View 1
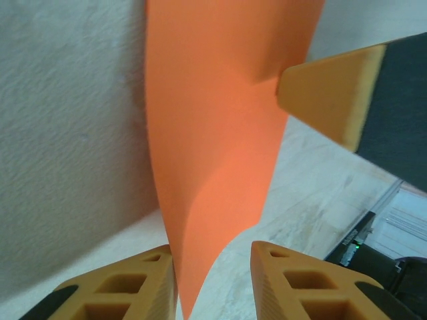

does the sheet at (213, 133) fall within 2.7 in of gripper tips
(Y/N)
Y

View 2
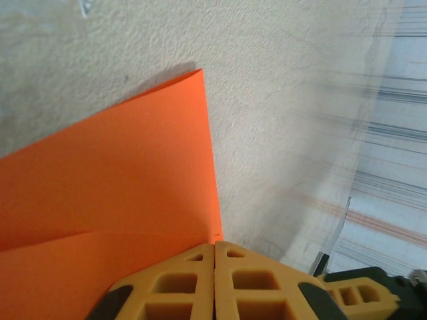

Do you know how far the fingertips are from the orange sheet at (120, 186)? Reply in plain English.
The orange sheet at (120, 186) is located 2.0 in from the end effector's fingertips.

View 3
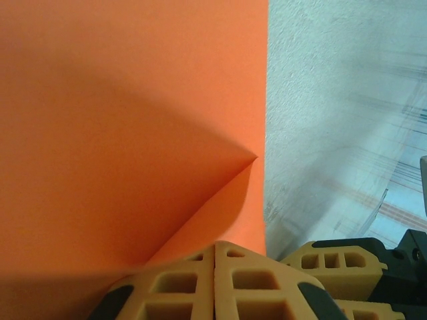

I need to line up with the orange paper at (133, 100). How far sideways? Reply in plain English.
Measured sideways from the fingers, the position of the orange paper at (133, 100) is 0.6 in to the left.

